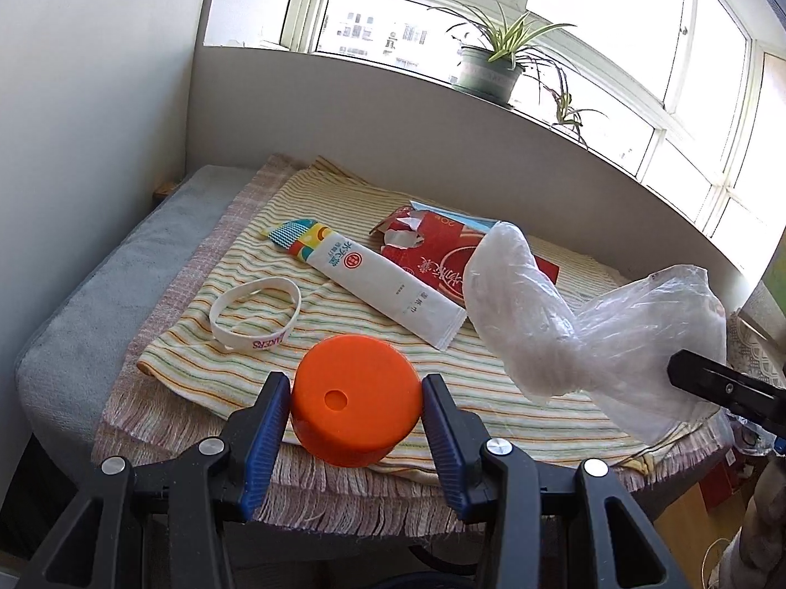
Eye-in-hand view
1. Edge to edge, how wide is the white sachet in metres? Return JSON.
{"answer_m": 0.04}
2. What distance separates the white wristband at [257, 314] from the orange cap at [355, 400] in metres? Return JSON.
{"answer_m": 0.15}
